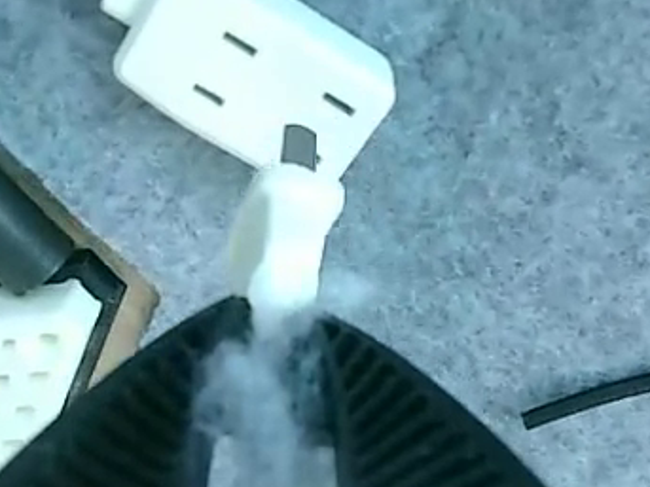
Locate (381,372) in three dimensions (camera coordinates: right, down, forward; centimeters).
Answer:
(0.8, 1.7, 11.5)

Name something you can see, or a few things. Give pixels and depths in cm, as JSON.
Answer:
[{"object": "white outlet block", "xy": [252, 71], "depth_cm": 15.8}, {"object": "white two-prong plug", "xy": [285, 228], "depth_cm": 12.6}]

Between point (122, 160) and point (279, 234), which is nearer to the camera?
point (279, 234)

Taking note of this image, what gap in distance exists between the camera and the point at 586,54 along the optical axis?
172 millimetres

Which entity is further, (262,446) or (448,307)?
(448,307)

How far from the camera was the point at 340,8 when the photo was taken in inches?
6.64

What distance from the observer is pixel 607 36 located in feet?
0.56

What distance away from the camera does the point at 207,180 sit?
0.19m

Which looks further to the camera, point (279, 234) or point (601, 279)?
point (601, 279)

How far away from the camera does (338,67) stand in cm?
15.8

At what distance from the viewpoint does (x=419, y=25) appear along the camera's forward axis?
170mm

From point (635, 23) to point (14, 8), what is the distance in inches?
4.91

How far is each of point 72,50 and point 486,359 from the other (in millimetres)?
120

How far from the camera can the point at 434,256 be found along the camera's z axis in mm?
197

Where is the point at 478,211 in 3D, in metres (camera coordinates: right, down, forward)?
(0.034, -0.007, 0.191)

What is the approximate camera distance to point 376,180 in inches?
7.39

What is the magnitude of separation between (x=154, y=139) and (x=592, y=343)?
0.374 feet

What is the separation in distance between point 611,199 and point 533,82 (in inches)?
1.33
